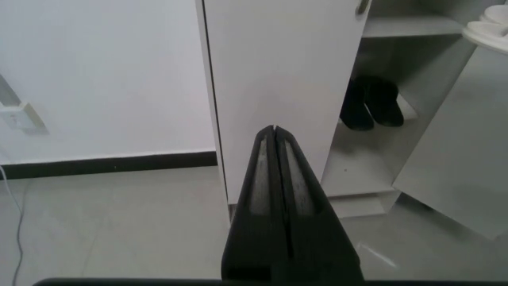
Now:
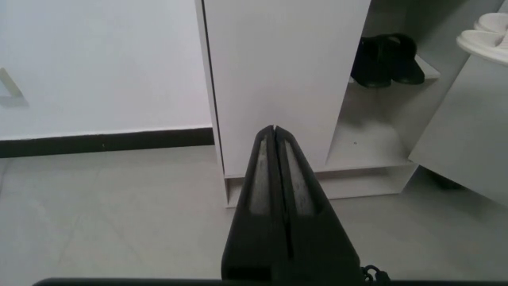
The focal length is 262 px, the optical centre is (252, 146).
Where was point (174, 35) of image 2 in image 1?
[183, 75]
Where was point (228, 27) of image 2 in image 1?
[233, 94]
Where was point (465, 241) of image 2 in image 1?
[442, 259]
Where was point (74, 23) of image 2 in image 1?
[94, 66]
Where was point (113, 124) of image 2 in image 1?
[125, 148]
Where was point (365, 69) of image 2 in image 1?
[351, 112]
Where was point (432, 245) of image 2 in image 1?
[412, 264]
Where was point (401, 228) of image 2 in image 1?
[385, 247]
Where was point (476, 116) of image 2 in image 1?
[447, 156]
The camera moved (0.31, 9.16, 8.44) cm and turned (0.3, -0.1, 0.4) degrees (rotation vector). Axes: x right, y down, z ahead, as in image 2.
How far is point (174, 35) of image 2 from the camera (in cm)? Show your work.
In image 1: (183, 75)
Lens distortion: small
Corrected for the turn = (183, 75) rotated by (-0.3, 0.1, -0.4) degrees = (183, 77)
Shift in y = 77 − 35 = 42 px
Pixels from centre = 77 − 146 = -69 px
Depth = (focal length × move down − pixels from centre × move ahead) / shift = (262 × 9.16 − (-69) × 8.44) / 42 = (2399.92 − (-582.36)) / 42 = 2982.28 / 42 = 71.0 cm
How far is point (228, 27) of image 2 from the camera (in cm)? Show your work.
In image 1: (233, 94)
Lens distortion: small
Corrected for the turn = (233, 94) rotated by (-0.3, 0.1, -0.4) degrees = (233, 96)
Shift in y = 96 − 27 = 69 px
Pixels from centre = 96 − 146 = -50 px
Depth = (focal length × move down − pixels from centre × move ahead) / shift = (262 × 9.16 − (-50) × 8.44) / 69 = (2399.92 − (-422)) / 69 = 2821.92 / 69 = 40.9 cm
